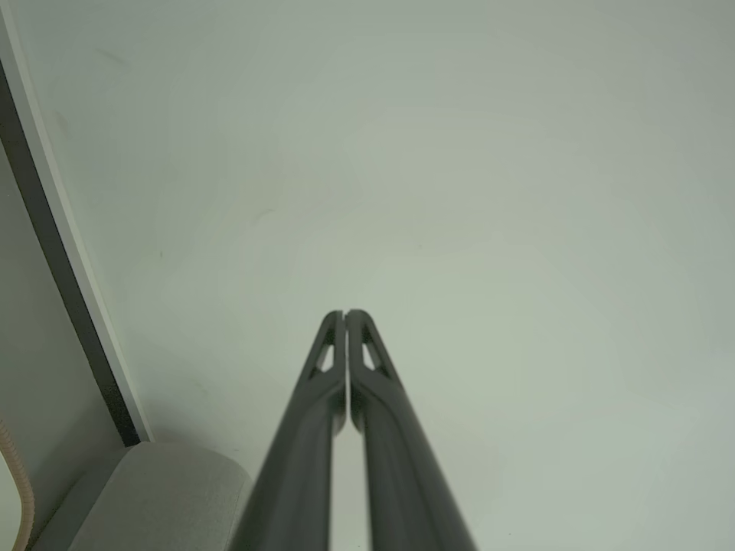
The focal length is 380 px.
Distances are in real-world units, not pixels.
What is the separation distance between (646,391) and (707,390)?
0.379 ft

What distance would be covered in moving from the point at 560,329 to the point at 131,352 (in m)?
0.80

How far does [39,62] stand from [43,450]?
1.993ft

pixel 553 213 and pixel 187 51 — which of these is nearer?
pixel 187 51

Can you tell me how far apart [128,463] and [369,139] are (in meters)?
0.69

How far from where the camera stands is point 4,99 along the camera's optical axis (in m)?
0.46

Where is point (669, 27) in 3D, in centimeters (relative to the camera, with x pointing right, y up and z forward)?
(37.2, 30.6, 47.6)

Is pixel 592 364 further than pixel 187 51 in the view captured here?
Yes

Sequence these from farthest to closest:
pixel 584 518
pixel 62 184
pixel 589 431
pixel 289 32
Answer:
pixel 584 518 → pixel 589 431 → pixel 62 184 → pixel 289 32

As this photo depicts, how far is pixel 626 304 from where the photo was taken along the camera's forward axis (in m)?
0.66

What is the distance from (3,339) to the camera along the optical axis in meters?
0.50

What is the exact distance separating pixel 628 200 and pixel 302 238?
1.606 feet

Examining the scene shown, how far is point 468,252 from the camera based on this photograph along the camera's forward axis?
0.61 metres

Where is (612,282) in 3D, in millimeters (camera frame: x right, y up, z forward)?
(400, -11, 635)

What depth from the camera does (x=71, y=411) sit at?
63.3 cm

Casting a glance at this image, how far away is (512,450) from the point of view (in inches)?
32.38

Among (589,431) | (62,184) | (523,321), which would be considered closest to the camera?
(62,184)

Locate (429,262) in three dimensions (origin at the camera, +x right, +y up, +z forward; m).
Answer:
(0.100, 0.021, 0.613)

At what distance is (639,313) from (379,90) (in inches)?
22.48

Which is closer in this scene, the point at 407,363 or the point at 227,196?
the point at 227,196

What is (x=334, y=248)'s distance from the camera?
0.59m

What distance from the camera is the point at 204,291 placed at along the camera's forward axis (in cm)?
62.3

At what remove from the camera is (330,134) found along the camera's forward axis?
51.7 cm
